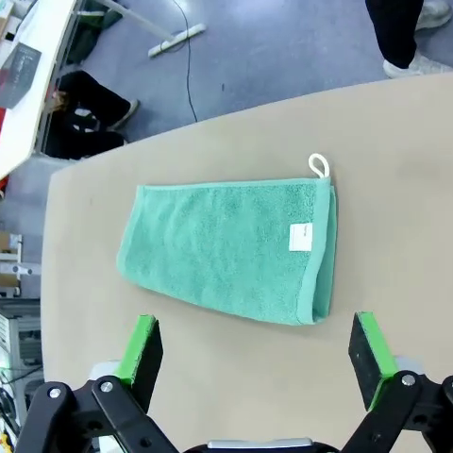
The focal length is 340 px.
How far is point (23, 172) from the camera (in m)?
3.520
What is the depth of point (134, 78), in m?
2.232
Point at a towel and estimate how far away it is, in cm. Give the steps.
Pixel: (234, 247)
Edges: (223, 312), (230, 182)
Span in pixels = sqrt((230 - 223)**2 + (312 - 182)**2) = 130 px
Actual span ~ 17.3 cm
Depth = focal length * actual span / span in pixels = 340 * 17.3 / 130 = 45.2 cm
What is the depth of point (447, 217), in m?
0.304
